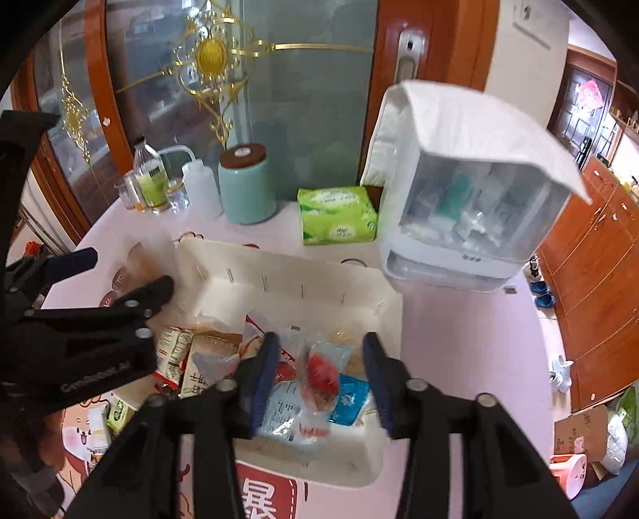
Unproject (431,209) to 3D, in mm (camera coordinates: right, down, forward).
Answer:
(138, -81, 273)

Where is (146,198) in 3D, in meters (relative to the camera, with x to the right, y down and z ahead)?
(-0.409, -0.179, 0.446)

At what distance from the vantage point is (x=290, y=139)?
42.9 cm

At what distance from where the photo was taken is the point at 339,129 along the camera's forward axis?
0.399 meters

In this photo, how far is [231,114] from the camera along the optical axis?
0.386m

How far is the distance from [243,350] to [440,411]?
0.206 meters

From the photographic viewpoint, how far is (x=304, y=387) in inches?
9.30

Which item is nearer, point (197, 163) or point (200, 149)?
point (197, 163)

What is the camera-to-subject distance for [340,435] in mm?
244

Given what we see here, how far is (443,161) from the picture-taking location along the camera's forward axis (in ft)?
0.720

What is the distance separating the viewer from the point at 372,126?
0.366m

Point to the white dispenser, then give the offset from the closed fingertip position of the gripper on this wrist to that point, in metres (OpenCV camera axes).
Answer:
[471,208], offset (0.195, -0.123, 0.135)

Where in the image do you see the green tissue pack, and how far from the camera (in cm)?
[338,216], 38.8 cm

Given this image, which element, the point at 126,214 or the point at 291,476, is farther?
the point at 126,214

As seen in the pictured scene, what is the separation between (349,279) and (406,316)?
0.382ft

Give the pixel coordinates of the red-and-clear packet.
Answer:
(322, 369)

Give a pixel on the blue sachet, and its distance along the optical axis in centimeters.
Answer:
(350, 399), 23.5 centimeters

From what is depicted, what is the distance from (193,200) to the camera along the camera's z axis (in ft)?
1.414

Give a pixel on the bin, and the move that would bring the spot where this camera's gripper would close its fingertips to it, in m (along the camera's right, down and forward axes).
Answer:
[362,294], offset (0.055, -0.010, 0.196)

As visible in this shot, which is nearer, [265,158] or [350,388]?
[350,388]

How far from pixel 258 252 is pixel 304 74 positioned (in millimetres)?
320

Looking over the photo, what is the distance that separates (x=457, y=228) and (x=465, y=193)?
0.168 ft
